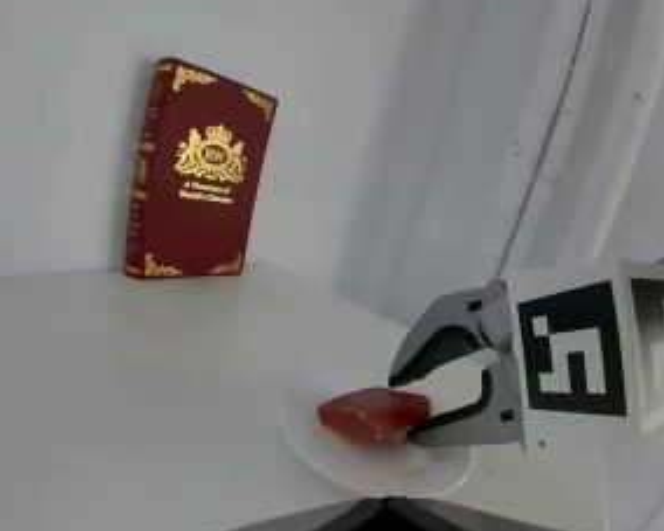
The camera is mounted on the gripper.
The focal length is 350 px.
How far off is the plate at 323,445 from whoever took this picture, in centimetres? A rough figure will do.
22 centimetres
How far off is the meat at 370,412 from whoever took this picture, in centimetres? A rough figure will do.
22 centimetres
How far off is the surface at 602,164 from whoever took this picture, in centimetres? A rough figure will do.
60 centimetres
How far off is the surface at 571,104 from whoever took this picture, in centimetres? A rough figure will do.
63 centimetres
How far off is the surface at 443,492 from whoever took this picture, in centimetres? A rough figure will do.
20 centimetres
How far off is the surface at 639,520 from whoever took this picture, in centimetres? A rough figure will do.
61 centimetres
